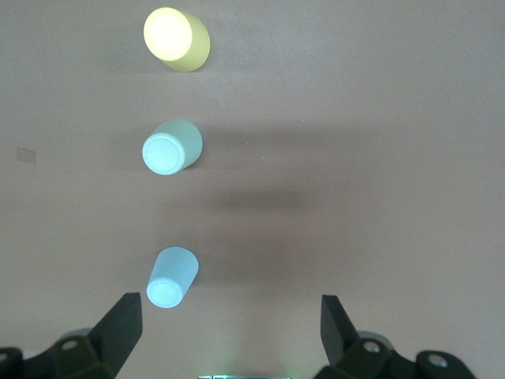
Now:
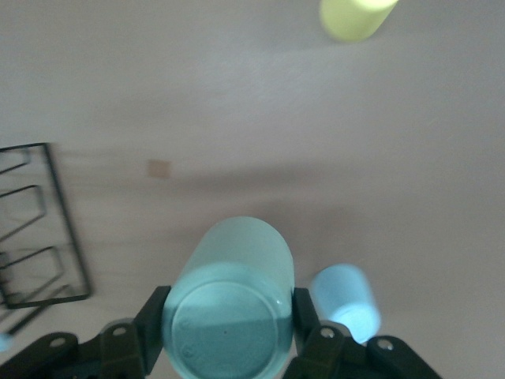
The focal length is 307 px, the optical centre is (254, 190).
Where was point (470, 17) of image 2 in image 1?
[278, 66]
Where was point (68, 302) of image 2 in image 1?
out of view
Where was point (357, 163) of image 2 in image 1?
[189, 170]
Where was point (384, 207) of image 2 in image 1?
[211, 207]
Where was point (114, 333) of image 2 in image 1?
on the gripper
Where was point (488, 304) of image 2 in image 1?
[293, 289]
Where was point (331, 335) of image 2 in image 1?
on the gripper
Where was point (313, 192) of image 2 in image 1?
[154, 189]
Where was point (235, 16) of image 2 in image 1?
[86, 38]
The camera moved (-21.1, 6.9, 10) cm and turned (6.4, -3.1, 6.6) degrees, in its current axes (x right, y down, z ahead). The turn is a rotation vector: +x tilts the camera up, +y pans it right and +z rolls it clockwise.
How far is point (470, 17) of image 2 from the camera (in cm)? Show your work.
Same point in image 1: (278, 66)
Lens distortion: small
With the camera's turn undone = (278, 66) rotated by (-6.4, 3.1, -6.6) degrees = (282, 101)
Disparity in x = 282 - 470 = -188 px
Pixels from centre = 282 - 254 = 28 px
Depth = (focal length · move right - pixels from centre · move ahead) / disparity = (307 · (-21.1) - 28 · 10) / (-188) = (-6477.7 - 280) / (-188) = -6757.7 / (-188) = 35.9 cm
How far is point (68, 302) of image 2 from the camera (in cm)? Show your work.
Same point in image 1: out of view, so can't triangulate
Depth by eye ≈ 45.0 cm
